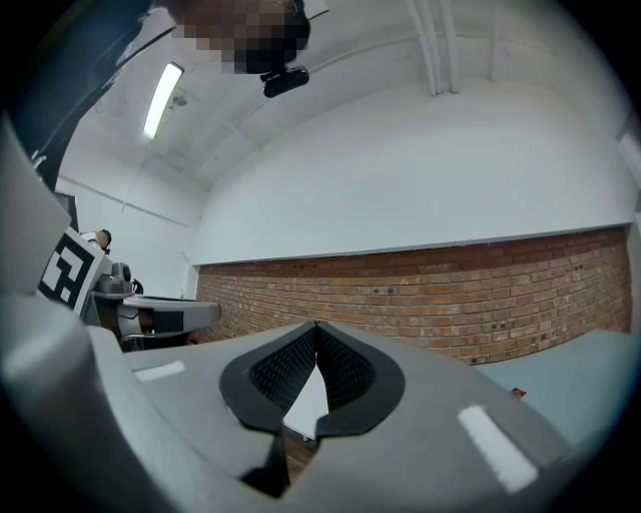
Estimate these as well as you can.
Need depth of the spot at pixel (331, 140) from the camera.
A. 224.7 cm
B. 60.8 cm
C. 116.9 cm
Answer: C. 116.9 cm
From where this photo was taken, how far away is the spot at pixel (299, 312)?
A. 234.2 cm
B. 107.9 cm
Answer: B. 107.9 cm
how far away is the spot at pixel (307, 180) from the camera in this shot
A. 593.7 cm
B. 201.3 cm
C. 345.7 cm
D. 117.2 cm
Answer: D. 117.2 cm
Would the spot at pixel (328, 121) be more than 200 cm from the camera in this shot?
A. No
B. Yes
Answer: A. No
